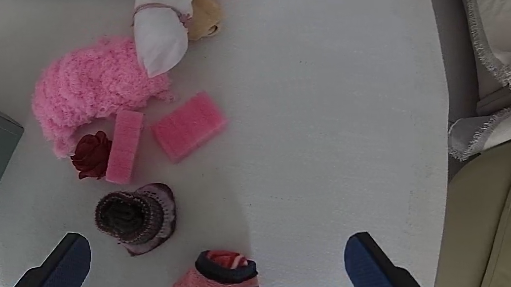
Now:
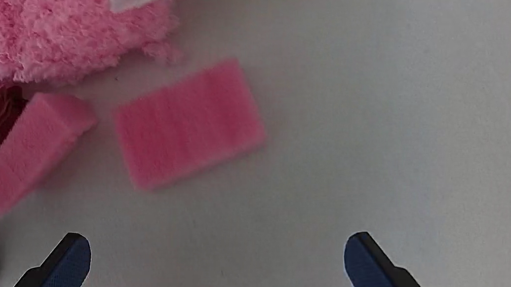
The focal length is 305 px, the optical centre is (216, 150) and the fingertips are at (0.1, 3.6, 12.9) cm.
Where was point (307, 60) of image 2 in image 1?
[238, 85]
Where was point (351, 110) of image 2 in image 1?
[266, 104]
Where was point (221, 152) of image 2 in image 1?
[207, 134]
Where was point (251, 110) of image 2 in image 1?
[216, 111]
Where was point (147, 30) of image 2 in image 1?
[161, 85]
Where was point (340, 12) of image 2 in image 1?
[249, 57]
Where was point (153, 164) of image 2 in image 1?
[176, 148]
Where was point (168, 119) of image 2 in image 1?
[179, 124]
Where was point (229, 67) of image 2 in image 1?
[202, 95]
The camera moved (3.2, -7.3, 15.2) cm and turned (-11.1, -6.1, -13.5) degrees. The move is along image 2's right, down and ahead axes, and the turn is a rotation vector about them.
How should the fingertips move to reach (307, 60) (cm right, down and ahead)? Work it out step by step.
Same point in image 1: (238, 85)
Lens distortion: too large to triangulate
Depth ≈ 15.2 cm
Right of the camera ≈ 4.9 cm
Down from the camera ≈ -4.8 cm
From the fingertips = (right, down, depth) − fingertips = (4.9, -4.8, 15.2) − (0.1, 3.6, 12.9) = (4.8, -8.4, 2.3) cm
Between the fingers? no
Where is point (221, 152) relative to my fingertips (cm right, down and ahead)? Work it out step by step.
Same point in image 1: (207, 134)
Lens distortion: small
Without the rotation = (207, 134) rotated by (11.1, 6.1, 13.5) degrees = (251, 76)
Parallax in y = 76 − 152 = -76 px
Pixels from centre = 76 − 150 = -74 px
Depth = (focal length × move down − pixels from centre × move ahead) / parallax = (305 × (-7.3) − (-74) × 15.2) / (-76) = (-2226.5 − (-1124.8)) / (-76) = -1101.7 / (-76) = 14.5 cm
Right of the camera = (x − centre x) × depth / focal length = (221 − 216) × 14.5 / 305 = 0.2 cm
Down from the camera = (y − centre y) × depth / focal length = (152 − 150) × 14.5 / 305 = 0.1 cm
From the fingertips = (right, down, depth) − fingertips = (0.2, 0.1, 14.5) − (0.1, 3.6, 12.9) = (0.1, -3.5, 1.6) cm
Between the fingers? no
